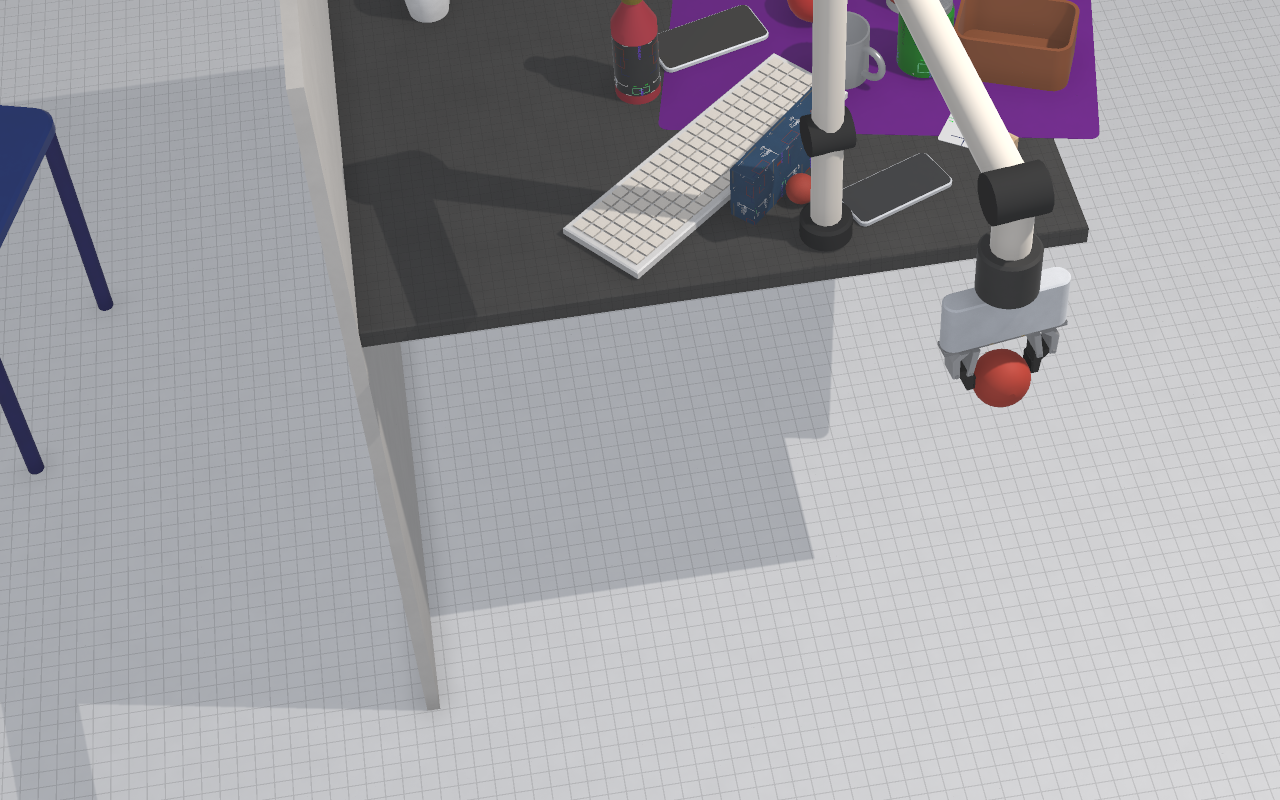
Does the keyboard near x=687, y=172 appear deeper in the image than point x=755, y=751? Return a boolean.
False
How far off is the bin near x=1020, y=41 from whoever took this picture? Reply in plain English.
The image puts the bin near x=1020, y=41 at a depth of 10.3 ft.
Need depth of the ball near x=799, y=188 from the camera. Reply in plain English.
The distance from the camera to the ball near x=799, y=188 is 9.6 ft.
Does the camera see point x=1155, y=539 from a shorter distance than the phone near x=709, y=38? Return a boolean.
False
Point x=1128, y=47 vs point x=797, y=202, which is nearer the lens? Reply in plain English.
Of point x=1128, y=47 and point x=797, y=202, the shallower in depth is point x=797, y=202.
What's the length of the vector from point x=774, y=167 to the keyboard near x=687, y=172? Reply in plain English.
From point x=774, y=167 to the keyboard near x=687, y=172 it is 0.4 ft.
